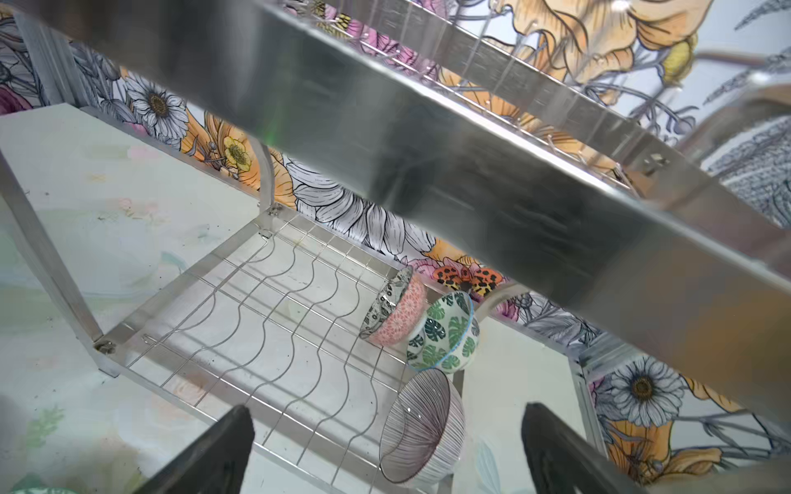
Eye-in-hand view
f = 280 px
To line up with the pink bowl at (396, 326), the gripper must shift right.
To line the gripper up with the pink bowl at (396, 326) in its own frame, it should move 1.5 cm to the right and 13.2 cm down.
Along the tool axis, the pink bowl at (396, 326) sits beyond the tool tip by 20.8 cm.
